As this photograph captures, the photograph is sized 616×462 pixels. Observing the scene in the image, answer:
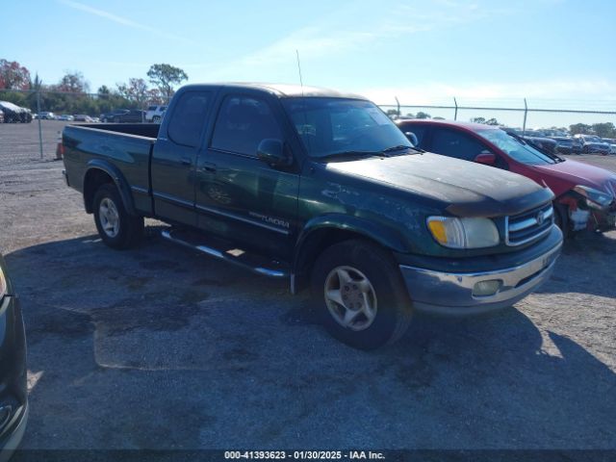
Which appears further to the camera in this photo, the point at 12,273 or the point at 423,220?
the point at 12,273

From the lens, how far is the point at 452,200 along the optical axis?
3.40 metres

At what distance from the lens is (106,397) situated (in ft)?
10.3

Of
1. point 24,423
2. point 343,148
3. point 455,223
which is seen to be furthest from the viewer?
point 343,148

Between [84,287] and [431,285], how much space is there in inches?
134

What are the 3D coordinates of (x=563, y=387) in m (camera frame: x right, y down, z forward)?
(1.74, 1.06, 3.46)

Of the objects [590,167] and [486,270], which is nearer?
[486,270]

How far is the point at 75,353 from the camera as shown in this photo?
368cm

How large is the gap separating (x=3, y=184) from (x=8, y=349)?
9433 mm

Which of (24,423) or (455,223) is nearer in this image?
(24,423)

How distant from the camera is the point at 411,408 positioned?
3162mm

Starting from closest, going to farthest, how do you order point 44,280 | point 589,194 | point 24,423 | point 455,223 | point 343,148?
point 24,423
point 455,223
point 343,148
point 44,280
point 589,194

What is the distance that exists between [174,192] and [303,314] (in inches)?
73.2

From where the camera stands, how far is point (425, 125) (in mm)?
7715

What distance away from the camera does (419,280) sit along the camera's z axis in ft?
11.1

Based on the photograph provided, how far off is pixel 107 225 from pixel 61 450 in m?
3.95

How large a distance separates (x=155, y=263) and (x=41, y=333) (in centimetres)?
191

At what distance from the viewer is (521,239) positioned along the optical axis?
372 centimetres

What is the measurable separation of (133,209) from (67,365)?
2564 millimetres

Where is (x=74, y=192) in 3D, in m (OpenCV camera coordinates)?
(-4.52, -0.75, 9.84)

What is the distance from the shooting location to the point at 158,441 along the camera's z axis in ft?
9.13

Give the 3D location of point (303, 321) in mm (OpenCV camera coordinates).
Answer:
(-37, 775, 4332)

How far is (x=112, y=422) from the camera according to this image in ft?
9.62
